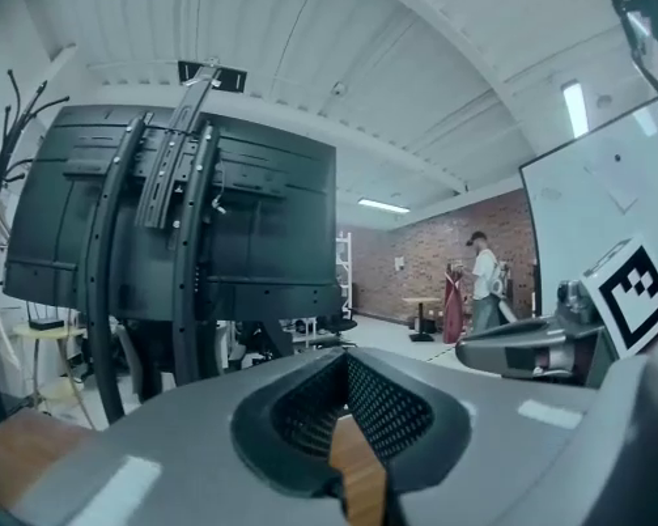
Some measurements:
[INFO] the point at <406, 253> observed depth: 4.53 m.
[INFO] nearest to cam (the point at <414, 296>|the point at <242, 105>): The point at <242, 105>.
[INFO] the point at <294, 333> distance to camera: 3.56 m.
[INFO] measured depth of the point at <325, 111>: 1.91 m.
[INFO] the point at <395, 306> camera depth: 4.65 m.
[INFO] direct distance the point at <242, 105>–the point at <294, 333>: 3.49 m.
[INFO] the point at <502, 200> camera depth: 2.72 m.
